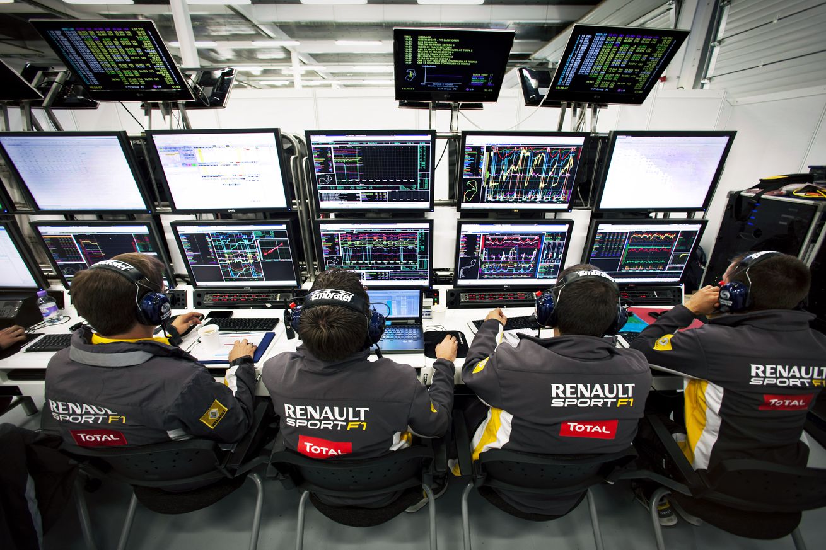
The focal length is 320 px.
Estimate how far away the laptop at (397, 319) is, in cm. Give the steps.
Edges: (395, 287), (395, 353)
Actual span ~ 33.9 cm
Span in pixels = 353 - 287 = 66 px
Depth = focal length * actual span / span in pixels = 320 * 33.9 / 66 = 164.4 cm
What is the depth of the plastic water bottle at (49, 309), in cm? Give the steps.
Edges: (39, 290), (56, 323)
Actual span ~ 21.0 cm
Span in pixels = sqrt((56 - 39)**2 + (323 - 290)**2) = 37 px
Depth = focal length * actual span / span in pixels = 320 * 21.0 / 37 = 181.6 cm
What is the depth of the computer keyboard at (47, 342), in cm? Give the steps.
Edges: (25, 347), (68, 346)
Actual span ~ 20.2 cm
Span in pixels = sqrt((68 - 25)**2 + (347 - 346)**2) = 43 px
Depth = focal length * actual span / span in pixels = 320 * 20.2 / 43 = 150.3 cm
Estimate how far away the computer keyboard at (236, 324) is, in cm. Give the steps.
Edges: (202, 325), (277, 325)
Actual span ~ 39.3 cm
Span in pixels = 277 - 202 = 75 px
Depth = focal length * actual span / span in pixels = 320 * 39.3 / 75 = 167.7 cm
